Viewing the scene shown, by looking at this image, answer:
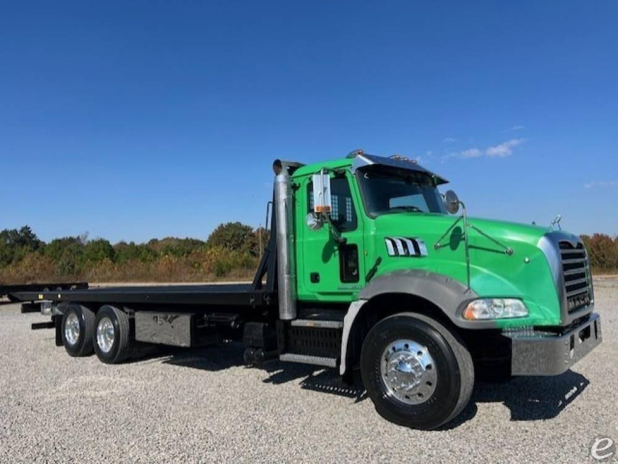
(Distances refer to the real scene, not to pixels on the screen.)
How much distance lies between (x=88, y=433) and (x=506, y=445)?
12.1 ft

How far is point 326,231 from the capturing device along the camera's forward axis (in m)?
5.82

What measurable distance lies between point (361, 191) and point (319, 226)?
584 millimetres

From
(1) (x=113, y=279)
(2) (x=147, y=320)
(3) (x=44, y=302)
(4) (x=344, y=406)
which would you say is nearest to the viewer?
(4) (x=344, y=406)

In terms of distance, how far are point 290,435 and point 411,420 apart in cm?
109

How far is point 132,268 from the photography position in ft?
115

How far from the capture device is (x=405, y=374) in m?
4.82

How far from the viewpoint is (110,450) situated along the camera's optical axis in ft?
14.5

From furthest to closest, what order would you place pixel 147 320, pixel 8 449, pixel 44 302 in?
pixel 44 302
pixel 147 320
pixel 8 449

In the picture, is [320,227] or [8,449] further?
[320,227]

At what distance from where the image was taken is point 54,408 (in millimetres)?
5754

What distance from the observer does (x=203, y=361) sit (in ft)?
27.1

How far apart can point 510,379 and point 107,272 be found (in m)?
33.7

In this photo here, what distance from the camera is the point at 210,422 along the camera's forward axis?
5.12m

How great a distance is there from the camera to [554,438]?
4441 millimetres

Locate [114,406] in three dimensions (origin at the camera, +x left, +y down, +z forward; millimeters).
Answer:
(2141, 1917, 5793)

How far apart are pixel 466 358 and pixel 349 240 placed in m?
1.73

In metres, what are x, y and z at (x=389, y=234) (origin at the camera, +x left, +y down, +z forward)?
(-0.82, 0.02, 5.39)

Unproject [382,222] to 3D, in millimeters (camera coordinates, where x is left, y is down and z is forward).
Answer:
(-761, -99, 5461)

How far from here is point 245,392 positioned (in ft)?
20.4

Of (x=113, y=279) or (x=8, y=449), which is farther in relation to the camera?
(x=113, y=279)

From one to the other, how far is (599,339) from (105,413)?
516 cm

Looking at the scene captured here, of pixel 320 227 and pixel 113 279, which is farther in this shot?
pixel 113 279
